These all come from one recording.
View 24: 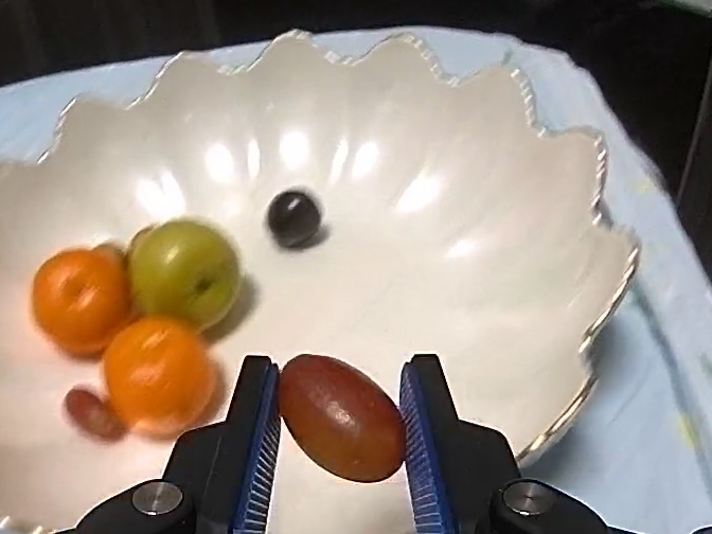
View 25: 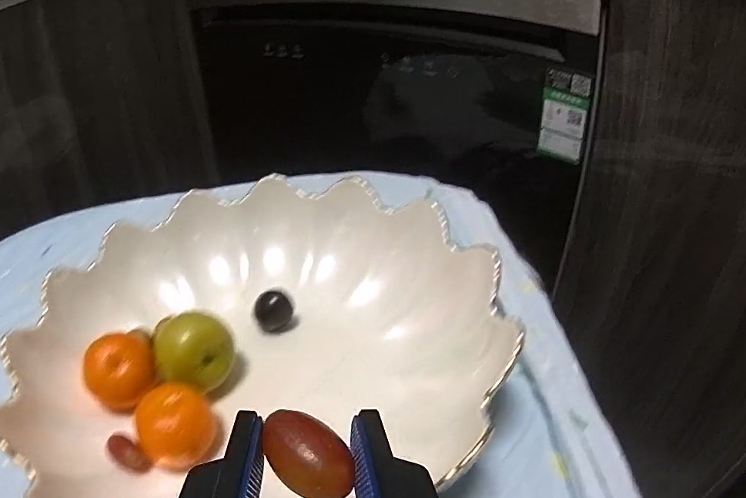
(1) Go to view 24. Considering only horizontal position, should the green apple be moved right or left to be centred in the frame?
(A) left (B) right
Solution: B
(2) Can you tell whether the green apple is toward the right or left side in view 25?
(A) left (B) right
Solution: A
